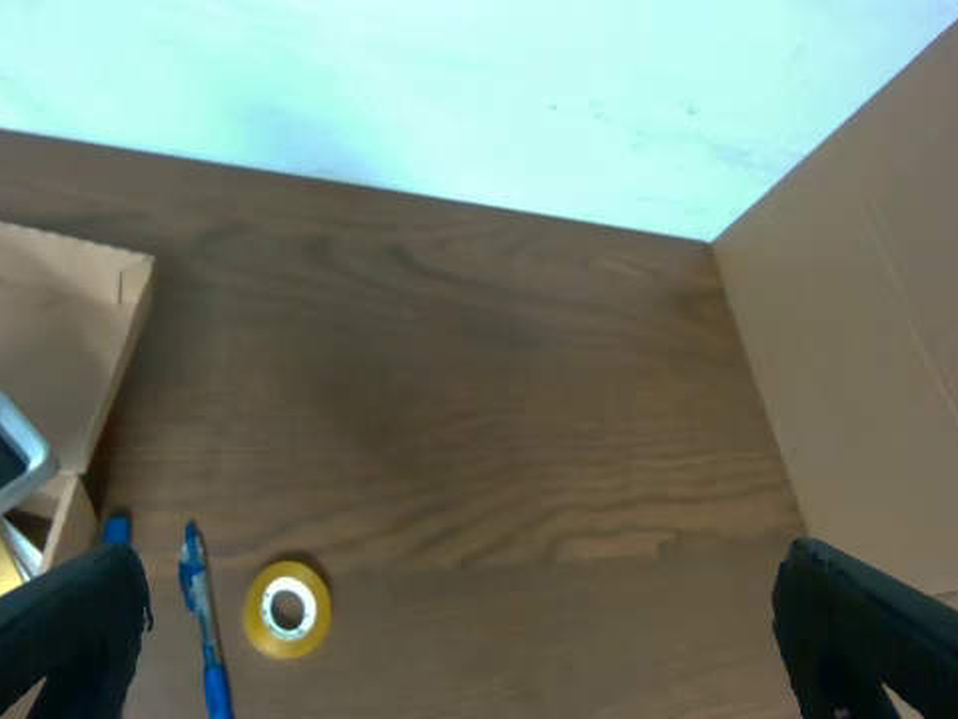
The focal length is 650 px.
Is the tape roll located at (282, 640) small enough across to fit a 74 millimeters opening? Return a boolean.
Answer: True
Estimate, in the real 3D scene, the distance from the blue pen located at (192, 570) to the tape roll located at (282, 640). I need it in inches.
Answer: Roughly 3 inches in a straight line.
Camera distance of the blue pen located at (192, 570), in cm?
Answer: Roughly 41 centimeters from the viewpoint.
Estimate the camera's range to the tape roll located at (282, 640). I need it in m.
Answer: Roughly 0.40 meters from the viewpoint.
